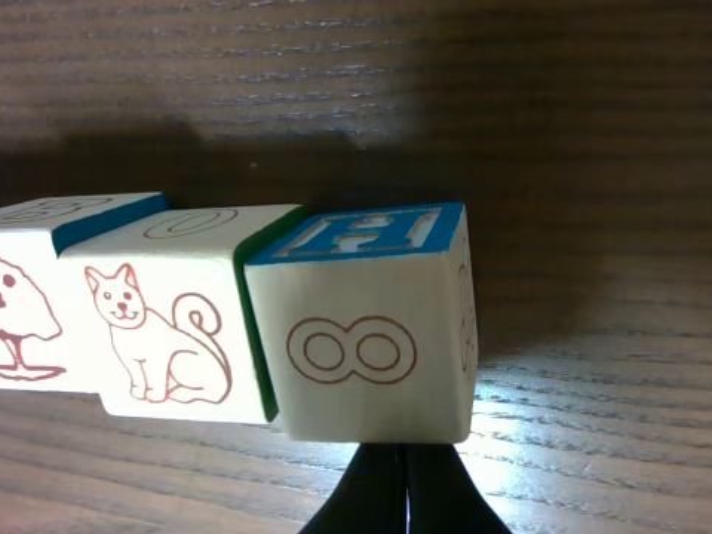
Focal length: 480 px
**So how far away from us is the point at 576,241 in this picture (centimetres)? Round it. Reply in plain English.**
Looking through the camera, the point at 576,241 is about 8 cm away.

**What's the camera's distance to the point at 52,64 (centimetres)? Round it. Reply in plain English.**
The distance between the lens and the point at 52,64 is 10 cm.

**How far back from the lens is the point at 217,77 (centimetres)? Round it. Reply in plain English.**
Looking through the camera, the point at 217,77 is about 9 cm away.

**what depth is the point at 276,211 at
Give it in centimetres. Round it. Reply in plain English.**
Along the camera's viewing axis, the point at 276,211 is 9 cm out.

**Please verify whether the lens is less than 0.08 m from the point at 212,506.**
no

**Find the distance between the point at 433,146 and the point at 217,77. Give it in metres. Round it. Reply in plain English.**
A string stretched from the point at 433,146 to the point at 217,77 would measure 0.04 m.

